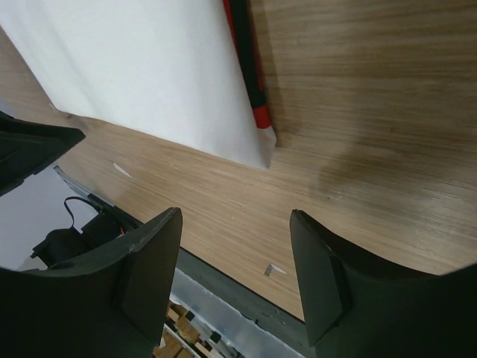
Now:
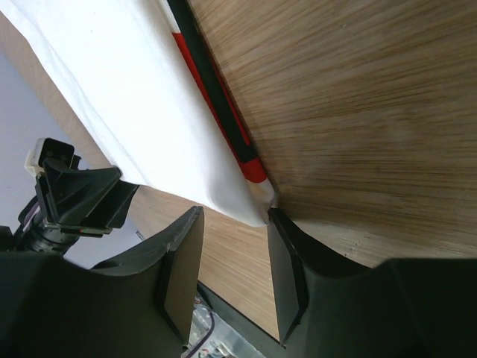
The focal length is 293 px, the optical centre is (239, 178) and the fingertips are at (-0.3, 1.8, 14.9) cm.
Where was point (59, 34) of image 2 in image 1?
out of view
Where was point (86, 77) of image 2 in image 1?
out of view
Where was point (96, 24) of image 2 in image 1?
out of view
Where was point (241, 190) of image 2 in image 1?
[252, 138]
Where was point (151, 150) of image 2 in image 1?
[124, 81]
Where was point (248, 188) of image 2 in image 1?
[257, 135]
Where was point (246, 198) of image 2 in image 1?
[255, 145]
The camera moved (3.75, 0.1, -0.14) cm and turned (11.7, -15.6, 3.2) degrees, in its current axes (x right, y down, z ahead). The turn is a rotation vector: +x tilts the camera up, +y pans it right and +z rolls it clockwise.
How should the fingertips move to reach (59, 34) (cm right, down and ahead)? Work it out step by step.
Same point in image 1: out of view, so can't triangulate
Estimated depth ~ 19.1 cm
Right of the camera ~ -11.9 cm
Down from the camera ~ -9.5 cm
Offset = (right, down, depth) - fingertips = (-11.9, -9.5, 19.1) - (-0.3, 1.8, 14.9) = (-11.6, -11.3, 4.2) cm
Between the fingers? no
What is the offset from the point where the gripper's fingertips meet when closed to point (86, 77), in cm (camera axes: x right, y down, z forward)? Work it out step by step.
Same point in image 1: out of view, so can't triangulate
Estimated depth ~ 20.2 cm
Right of the camera ~ -10.7 cm
Down from the camera ~ -7.0 cm
Offset = (right, down, depth) - fingertips = (-10.7, -7.0, 20.2) - (-0.3, 1.8, 14.9) = (-10.4, -8.8, 5.3) cm
Between the fingers? no
